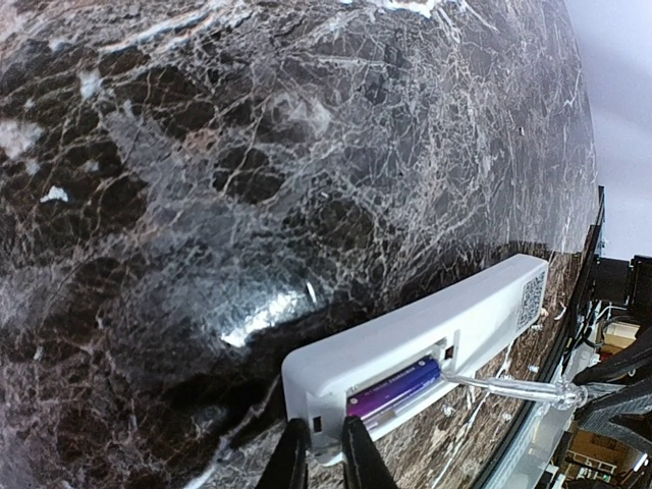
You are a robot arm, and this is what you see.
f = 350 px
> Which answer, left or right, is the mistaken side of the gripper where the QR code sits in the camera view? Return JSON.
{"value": "left"}
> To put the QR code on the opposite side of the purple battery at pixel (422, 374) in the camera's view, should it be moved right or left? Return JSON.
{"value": "left"}
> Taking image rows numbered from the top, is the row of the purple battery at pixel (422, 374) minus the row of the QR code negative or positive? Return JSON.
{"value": "positive"}
